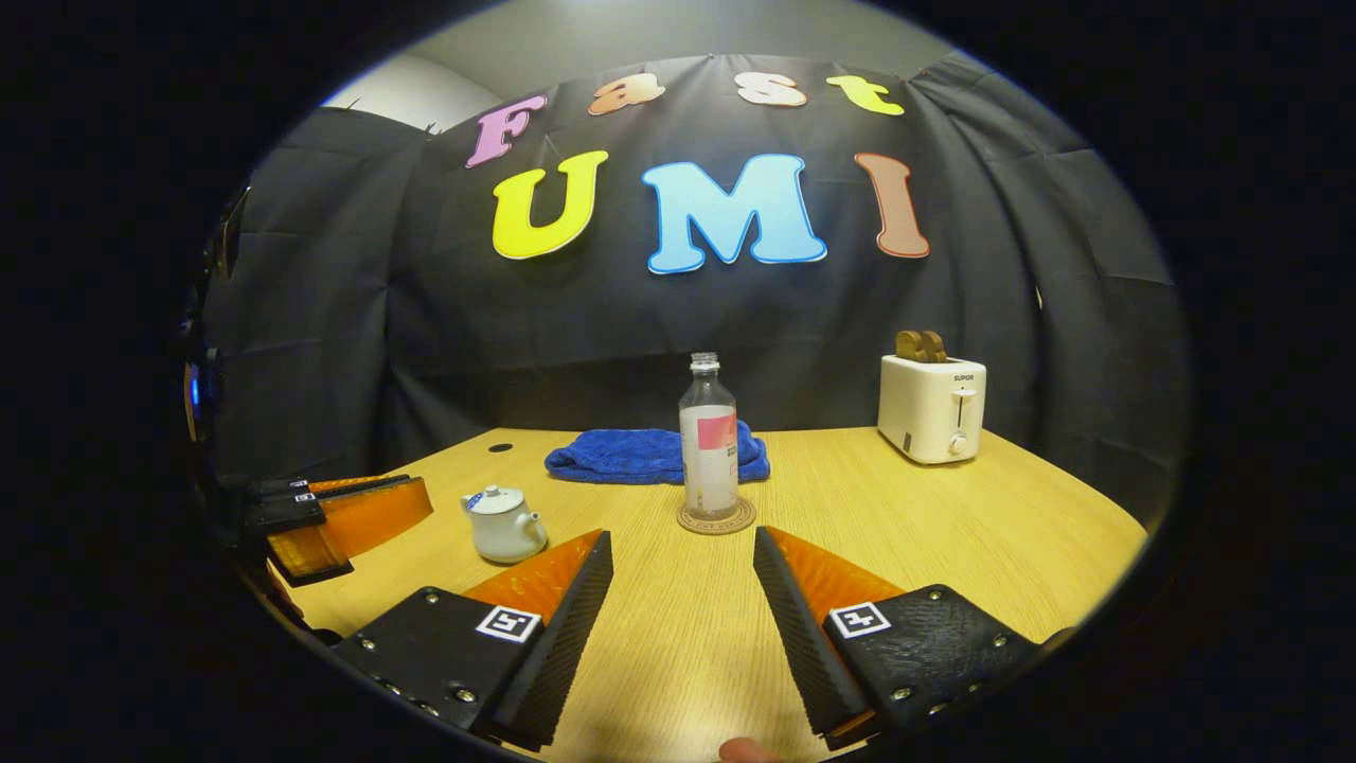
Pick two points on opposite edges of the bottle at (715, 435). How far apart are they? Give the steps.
Actual size: about 5.2 cm
Edge pixels: (681, 438), (735, 434)
Size in pixels = sqrt((735 - 681)^2 + (438 - 434)^2) = 54 px
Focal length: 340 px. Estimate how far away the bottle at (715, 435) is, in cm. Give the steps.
Distance from the camera = focal length * actual size / size in pixels = 340 * 5.2 / 54 = 32.7 cm
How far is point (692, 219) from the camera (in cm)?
59.5
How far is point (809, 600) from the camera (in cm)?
8.0
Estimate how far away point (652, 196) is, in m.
0.601
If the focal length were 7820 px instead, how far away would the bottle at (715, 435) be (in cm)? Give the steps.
Distance from the camera = focal length * actual size / size in pixels = 7820 * 5.2 / 54 = 753.0 cm
